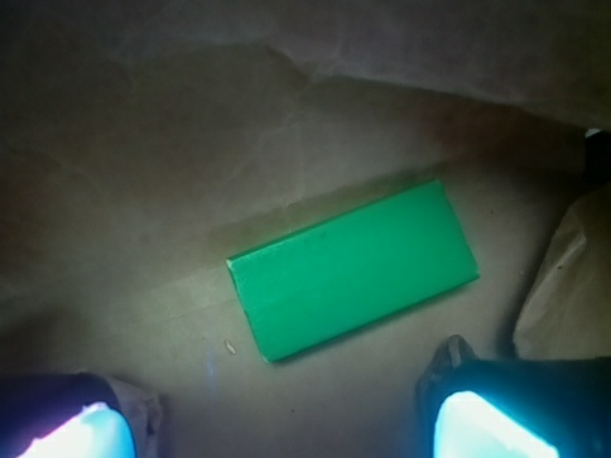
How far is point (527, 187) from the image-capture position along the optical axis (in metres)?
0.138

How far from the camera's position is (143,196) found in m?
0.126

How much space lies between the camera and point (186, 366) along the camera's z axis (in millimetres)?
119

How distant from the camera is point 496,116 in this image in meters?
0.139

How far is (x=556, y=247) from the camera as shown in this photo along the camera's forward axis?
129mm

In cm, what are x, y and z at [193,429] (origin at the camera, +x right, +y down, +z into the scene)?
(-3.2, 5.8, 11.4)

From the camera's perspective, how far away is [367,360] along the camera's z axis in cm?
12.4

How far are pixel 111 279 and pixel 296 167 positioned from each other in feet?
0.219

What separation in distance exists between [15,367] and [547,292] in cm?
16.2

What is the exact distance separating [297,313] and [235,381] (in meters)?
0.028

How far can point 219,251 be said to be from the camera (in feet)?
0.417

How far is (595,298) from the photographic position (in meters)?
0.127

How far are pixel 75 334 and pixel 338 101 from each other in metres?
0.107

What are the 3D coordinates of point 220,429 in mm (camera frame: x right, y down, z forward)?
(-24, 58, 115)

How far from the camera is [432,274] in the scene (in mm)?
121

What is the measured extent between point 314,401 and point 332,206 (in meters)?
0.060

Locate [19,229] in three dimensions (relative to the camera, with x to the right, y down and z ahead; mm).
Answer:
(-89, -1, 120)
